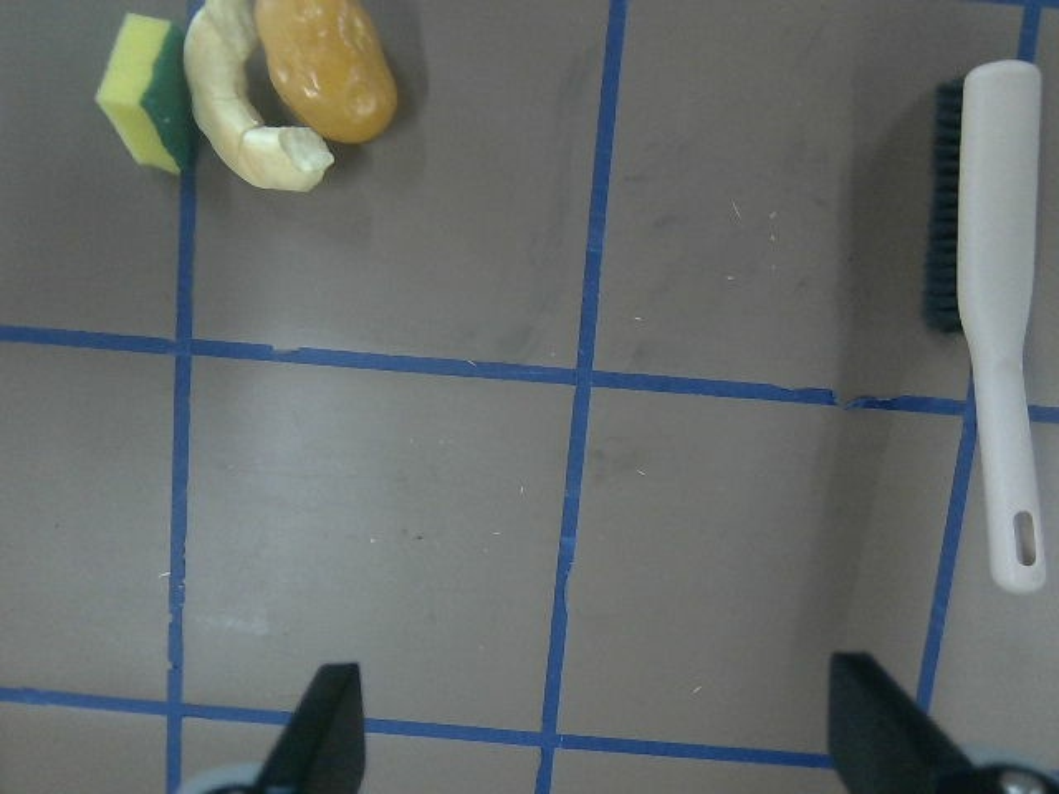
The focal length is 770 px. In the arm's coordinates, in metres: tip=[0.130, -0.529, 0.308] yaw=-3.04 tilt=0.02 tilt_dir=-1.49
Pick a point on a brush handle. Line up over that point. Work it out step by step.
Brush handle: at (1001, 91)
Where the gripper would land: (557, 451)
Gap right in the image ≈ 0.232 m
Gap up in the image ≈ 0.191 m
Image right, in the arm's axes = (cos(yaw), sin(yaw)) = (cos(-3.04), sin(-3.04)) = (-0.995, -0.101)
Image up, in the arm's axes = (-sin(yaw), cos(yaw)) = (0.101, -0.995)
Move = gap right * image right + gap up * image up = 0.232 * (-0.995, -0.101) + 0.191 * (0.101, -0.995) = (-0.212, -0.213) m
Target = tip + move = (0.130, -0.529) + (-0.212, -0.213) = (-0.082, -0.742) m
Length of the move = sqrt((-0.212)^2 + (-0.213)^2) = 0.301 m
Lined up to begin with (within 0.02 m)? 0.301 >= 0.02, so no
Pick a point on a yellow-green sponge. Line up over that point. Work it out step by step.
Yellow-green sponge: at (141, 95)
Where the gripper would land: (557, 451)
Gap right in the image ≈ -0.213 m
Gap up in the image ≈ 0.203 m
Image right, in the arm's axes = (cos(yaw), sin(yaw)) = (cos(-3.04), sin(-3.04)) = (-0.995, -0.101)
Image up, in the arm's axes = (-sin(yaw), cos(yaw)) = (0.101, -0.995)
Move = gap right * image right + gap up * image up = -0.213 * (-0.995, -0.101) + 0.203 * (0.101, -0.995) = (0.232, -0.180) m
Target = tip + move = (0.130, -0.529) + (0.232, -0.180) = (0.362, -0.709) m
Length of the move = sqrt(0.232^2 + (-0.180)^2) = 0.294 m
Lined up to begin with (within 0.02 m)? 0.294 >= 0.02, so no
